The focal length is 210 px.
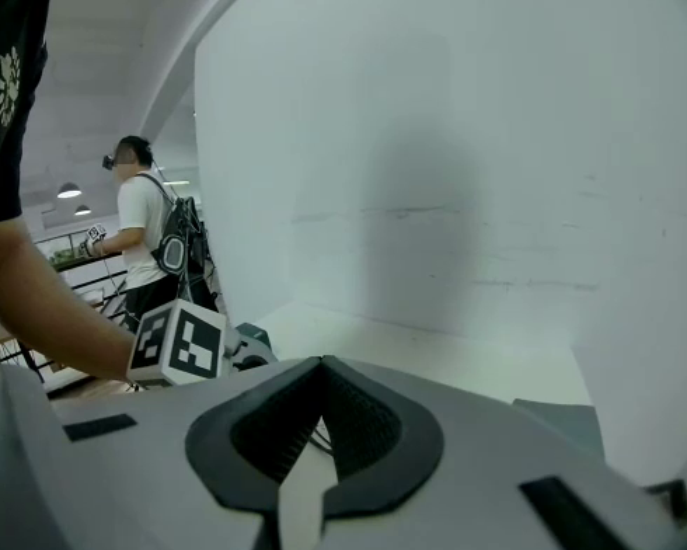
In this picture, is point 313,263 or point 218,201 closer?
point 313,263

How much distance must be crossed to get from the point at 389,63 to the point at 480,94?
0.212 meters

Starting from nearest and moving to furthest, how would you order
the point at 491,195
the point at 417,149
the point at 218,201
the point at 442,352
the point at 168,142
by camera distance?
the point at 491,195
the point at 417,149
the point at 442,352
the point at 218,201
the point at 168,142

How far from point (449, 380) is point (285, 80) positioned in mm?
875

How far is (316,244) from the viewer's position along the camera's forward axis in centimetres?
61.7

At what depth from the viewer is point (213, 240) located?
3.208ft

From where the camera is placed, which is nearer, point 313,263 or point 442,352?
point 442,352

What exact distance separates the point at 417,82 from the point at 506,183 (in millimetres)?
276

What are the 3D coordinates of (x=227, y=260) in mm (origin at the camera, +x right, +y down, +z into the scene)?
(-570, -65, 949)

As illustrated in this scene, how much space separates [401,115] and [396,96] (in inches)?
1.93

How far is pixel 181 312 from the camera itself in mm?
157

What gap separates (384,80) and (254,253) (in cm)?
72.9

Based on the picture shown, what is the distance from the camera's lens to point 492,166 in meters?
0.330

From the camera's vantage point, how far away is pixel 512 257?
1.199ft

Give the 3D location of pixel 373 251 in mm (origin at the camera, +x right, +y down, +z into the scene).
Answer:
(76, -57, 526)

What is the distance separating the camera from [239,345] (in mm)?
237

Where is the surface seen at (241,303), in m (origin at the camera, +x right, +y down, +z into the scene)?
(-0.510, 0.154, 0.995)

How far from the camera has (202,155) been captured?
0.826 metres

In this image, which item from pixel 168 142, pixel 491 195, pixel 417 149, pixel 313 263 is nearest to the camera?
pixel 491 195

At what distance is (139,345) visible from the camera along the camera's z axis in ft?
0.479

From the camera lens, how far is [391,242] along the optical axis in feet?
1.614

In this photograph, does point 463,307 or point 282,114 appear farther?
point 282,114

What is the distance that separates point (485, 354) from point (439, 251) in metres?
0.242
